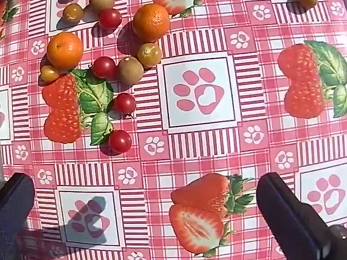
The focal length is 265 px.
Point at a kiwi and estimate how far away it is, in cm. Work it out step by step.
Position in the image: (130, 70)
Edge pixels: (122, 83), (136, 59)
Size in pixels = √((136 − 122)² + (83 − 59)²) = 28 px
Actual size ≈ 2.7 cm
Depth = focal length × actual size ÷ size in pixels = 265 × 2.7 ÷ 28 = 25.6 cm
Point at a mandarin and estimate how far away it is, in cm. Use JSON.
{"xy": [64, 50], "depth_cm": 25.7}
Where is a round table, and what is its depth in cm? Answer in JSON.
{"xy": [237, 107], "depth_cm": 24.7}
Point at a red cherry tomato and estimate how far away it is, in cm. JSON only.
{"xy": [119, 141], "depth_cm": 24.8}
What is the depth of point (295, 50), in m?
0.240
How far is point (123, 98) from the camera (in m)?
0.256
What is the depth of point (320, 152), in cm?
22.4
